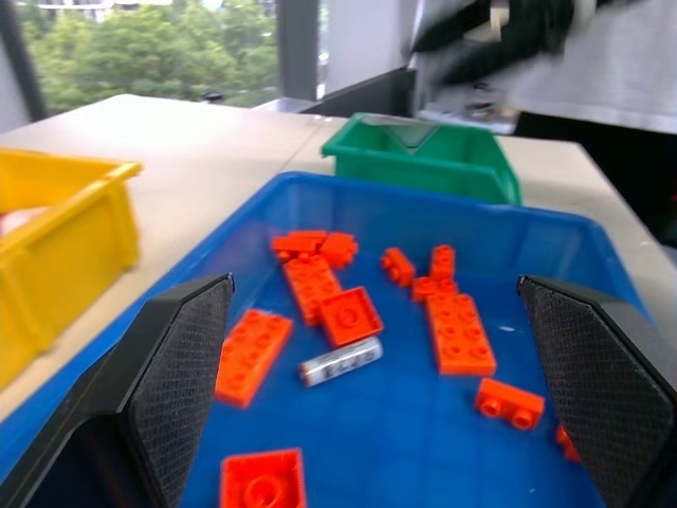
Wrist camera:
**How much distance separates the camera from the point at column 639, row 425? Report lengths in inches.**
I'd say 2.4 inches.

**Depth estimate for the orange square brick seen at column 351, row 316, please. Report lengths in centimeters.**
Around 25.3 centimeters.

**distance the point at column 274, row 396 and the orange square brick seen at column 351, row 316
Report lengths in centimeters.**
They're about 6.6 centimeters apart.

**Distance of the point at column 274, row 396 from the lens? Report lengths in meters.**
Looks like 0.214 meters.

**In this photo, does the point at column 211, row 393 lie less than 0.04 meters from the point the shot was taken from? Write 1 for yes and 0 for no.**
0

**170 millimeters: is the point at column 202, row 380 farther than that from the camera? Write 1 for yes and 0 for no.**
0

